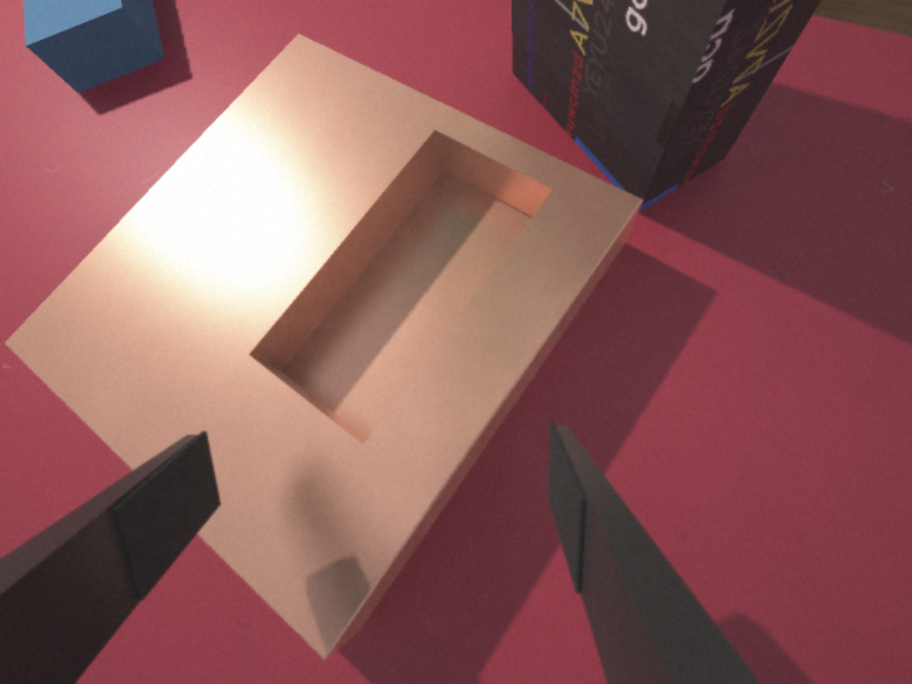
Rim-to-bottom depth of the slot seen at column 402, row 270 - 1.8 centimeters
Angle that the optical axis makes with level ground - 71 degrees
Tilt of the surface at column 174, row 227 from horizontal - 0 degrees
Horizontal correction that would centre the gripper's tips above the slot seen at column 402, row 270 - 5.0 centimeters
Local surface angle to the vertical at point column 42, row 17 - 90 degrees
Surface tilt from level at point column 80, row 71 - 90 degrees
